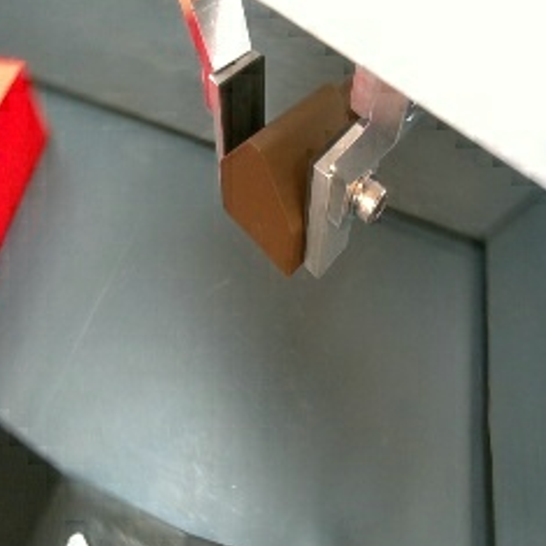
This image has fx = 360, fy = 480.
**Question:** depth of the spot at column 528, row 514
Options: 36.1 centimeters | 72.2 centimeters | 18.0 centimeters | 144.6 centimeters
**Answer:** 18.0 centimeters

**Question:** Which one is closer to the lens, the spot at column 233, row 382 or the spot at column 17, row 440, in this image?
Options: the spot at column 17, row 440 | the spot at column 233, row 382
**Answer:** the spot at column 17, row 440

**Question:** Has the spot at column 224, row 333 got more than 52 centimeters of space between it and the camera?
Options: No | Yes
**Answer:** No

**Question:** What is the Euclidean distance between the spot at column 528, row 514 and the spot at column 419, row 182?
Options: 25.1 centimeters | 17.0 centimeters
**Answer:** 17.0 centimeters

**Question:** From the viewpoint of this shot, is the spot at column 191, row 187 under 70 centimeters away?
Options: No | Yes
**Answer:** Yes

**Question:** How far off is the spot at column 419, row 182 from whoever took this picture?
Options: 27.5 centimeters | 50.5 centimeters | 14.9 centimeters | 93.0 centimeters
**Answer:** 27.5 centimeters

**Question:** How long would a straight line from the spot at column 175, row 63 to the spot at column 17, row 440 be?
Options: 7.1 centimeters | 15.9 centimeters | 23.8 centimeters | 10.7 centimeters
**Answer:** 23.8 centimeters

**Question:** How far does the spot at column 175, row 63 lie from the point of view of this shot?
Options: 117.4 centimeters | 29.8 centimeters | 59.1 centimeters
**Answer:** 29.8 centimeters

